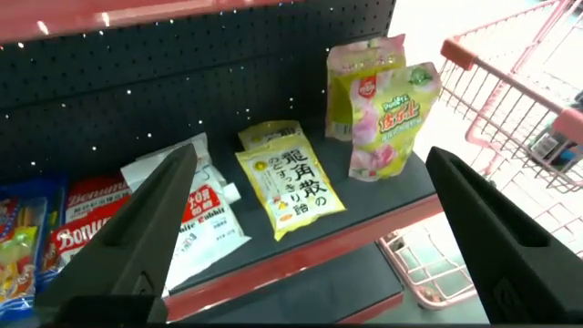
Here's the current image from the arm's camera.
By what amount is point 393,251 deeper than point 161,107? approximately 357 mm
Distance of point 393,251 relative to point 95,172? approximately 784 mm
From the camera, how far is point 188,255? approximately 446 mm
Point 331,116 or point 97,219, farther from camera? point 331,116
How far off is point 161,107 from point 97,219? approximately 209 mm
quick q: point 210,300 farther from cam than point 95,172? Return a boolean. false
